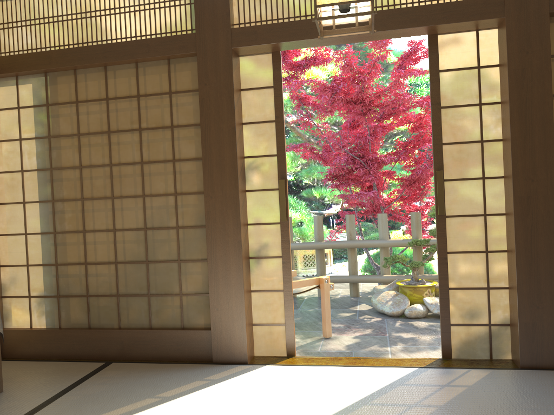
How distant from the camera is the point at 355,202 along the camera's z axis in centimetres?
651

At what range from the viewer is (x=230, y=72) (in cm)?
336

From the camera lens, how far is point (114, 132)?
11.9 ft

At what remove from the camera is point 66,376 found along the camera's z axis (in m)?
3.29

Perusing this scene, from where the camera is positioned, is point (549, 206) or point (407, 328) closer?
point (549, 206)

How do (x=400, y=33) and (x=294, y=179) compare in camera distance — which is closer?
(x=400, y=33)

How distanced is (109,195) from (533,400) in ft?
10.1

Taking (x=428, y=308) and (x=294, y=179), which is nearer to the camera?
(x=428, y=308)

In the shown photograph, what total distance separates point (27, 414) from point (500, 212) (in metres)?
3.17

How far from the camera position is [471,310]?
10.8ft

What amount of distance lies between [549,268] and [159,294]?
8.76 ft

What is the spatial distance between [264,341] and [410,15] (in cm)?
249

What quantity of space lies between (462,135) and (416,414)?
1.83 m

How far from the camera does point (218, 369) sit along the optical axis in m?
3.29

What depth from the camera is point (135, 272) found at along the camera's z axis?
3.64 meters

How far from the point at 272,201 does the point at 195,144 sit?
708mm

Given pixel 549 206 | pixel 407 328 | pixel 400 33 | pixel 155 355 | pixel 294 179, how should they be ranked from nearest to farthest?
pixel 549 206
pixel 400 33
pixel 155 355
pixel 407 328
pixel 294 179

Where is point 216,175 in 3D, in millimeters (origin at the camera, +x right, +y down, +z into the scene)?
(-427, -224, 3398)

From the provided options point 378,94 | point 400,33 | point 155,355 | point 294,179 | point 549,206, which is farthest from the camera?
point 294,179

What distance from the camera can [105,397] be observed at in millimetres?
2893

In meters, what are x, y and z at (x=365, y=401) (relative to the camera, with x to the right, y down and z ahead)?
(0.49, 1.08, 2.67)

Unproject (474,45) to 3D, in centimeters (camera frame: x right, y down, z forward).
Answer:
(133, -110, 324)

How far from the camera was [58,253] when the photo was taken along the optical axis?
12.3 feet
